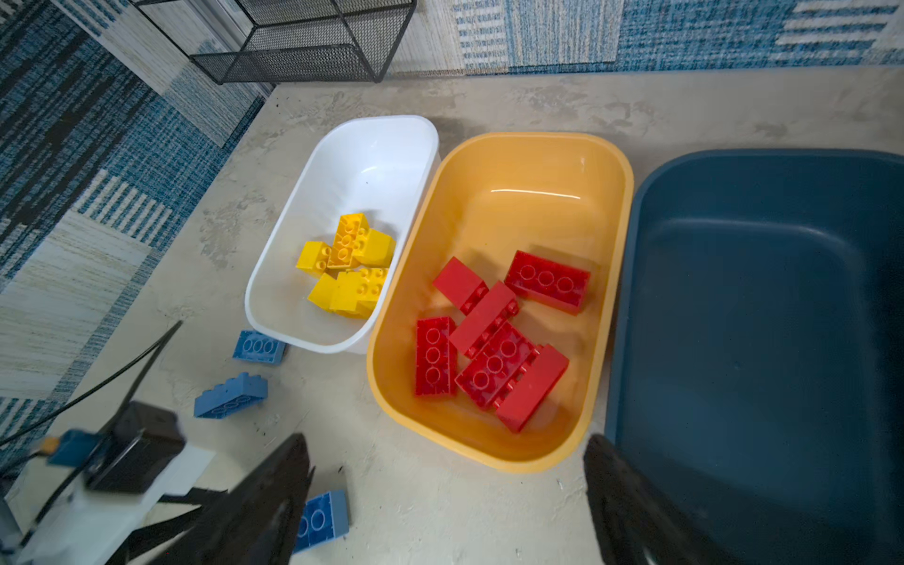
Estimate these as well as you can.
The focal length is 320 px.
**Question:** Versus the yellow-orange container at x=535, y=193, is the blue lego at x=243, y=391 further right or further left in the image?
**Answer:** left

**Question:** would the gripper's fingertips end up short of the yellow-orange container at x=535, y=193 after going 41cm forward?
**Answer:** no

**Question:** To reach the yellow-orange container at x=535, y=193, which vertical direction in the picture must the blue lego at x=243, y=391 travel?
**Answer:** up

